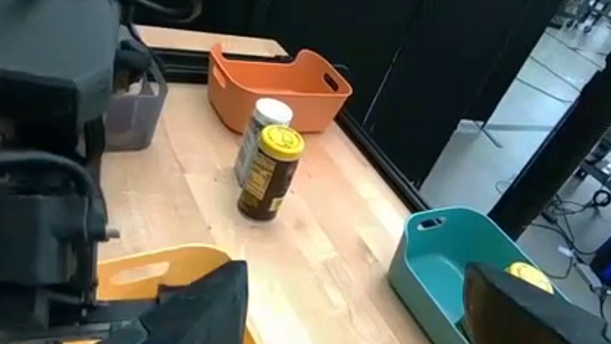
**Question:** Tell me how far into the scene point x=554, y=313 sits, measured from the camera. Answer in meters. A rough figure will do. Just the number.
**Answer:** 0.08

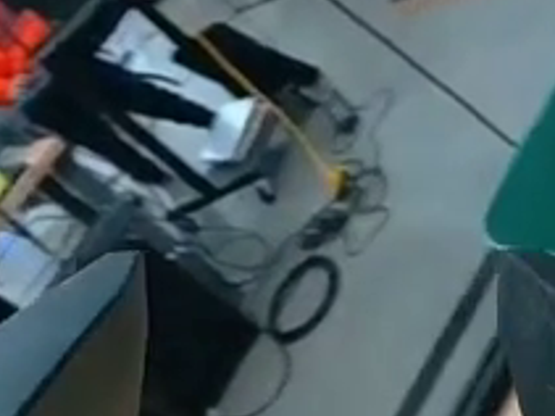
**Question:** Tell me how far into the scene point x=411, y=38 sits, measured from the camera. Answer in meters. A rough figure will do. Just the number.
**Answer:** 3.18

